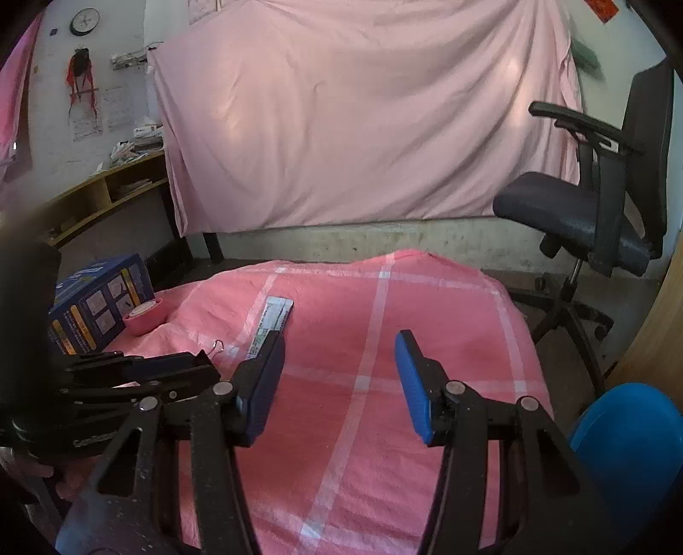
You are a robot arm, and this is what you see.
What's the depth to pixel (274, 231)? (in m) No need to be exact.
Answer:
1.25 m
Tell me the distance between the camera and the pink sheet at (363, 115). (in m) No need to be exact. Don't guess: give unknown if it isn't shown.
Answer:
0.85 m
